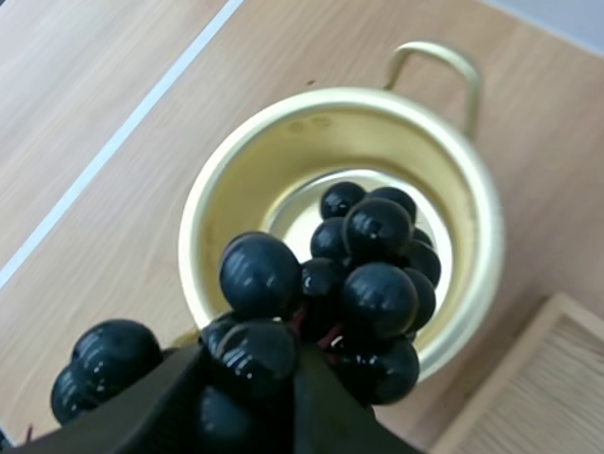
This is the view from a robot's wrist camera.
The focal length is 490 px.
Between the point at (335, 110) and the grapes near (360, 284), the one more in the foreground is the grapes near (360, 284).
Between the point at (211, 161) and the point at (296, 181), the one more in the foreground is the point at (211, 161).
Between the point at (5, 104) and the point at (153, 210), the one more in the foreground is the point at (153, 210).
